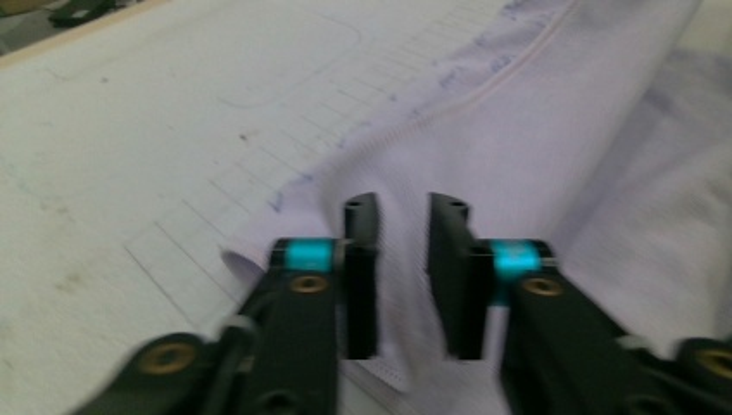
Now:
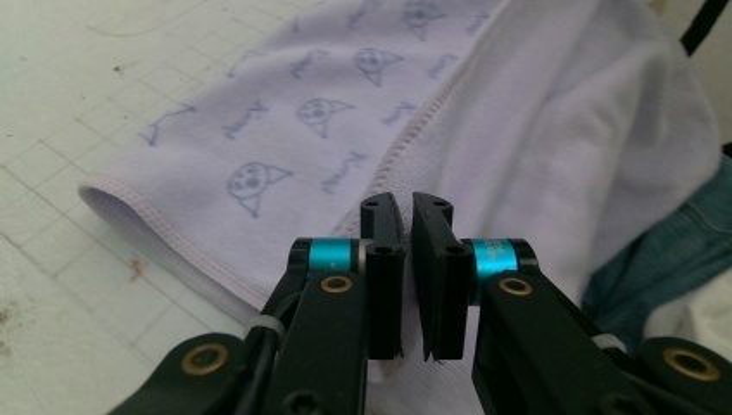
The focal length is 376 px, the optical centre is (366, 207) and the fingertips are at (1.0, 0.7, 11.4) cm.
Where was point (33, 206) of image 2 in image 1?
[179, 260]
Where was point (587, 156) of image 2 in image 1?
[704, 237]
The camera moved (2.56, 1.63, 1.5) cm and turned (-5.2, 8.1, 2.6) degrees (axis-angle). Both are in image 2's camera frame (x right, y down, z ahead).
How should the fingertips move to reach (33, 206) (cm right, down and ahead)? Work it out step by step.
Match in image 1: (179, 260)
Lens distortion: small
With the camera's turn undone = (179, 260) rotated by (5.2, -8.1, -2.6) degrees = (112, 239)
Parallax in x = 112 - 33 = 79 px
Pixels from centre = 112 - 366 = -254 px
Depth = (focal length · move right - pixels from centre · move ahead) / parallax = (376 · 2.56 - (-254) · 1.5) / 79 = (962.56 - (-381)) / 79 = 1343.56 / 79 = 17.0 cm
Right of the camera ≈ -15.2 cm
Down from the camera ≈ 0.0 cm
Offset = (right, down, depth) - fingertips = (-15.2, 0.0, 17.0) - (1.0, 0.7, 11.4) = (-16.2, -0.7, 5.6) cm
If I closed now, would that point be between the fingertips? no
